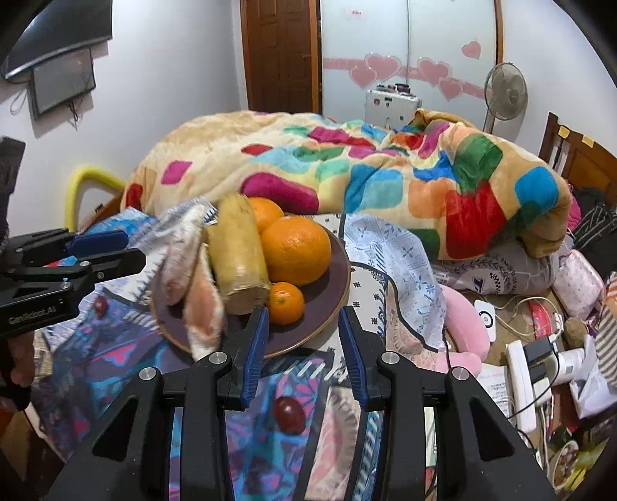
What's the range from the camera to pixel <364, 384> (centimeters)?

Approx. 6.8 cm

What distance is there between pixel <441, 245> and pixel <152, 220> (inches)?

Approx. 19.4 in

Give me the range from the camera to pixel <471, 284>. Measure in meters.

Approx. 0.412 m

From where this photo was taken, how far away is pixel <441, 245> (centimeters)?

Approx. 39.7 cm

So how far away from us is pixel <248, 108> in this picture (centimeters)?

Approx. 238.0 cm

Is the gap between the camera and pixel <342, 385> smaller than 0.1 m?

No

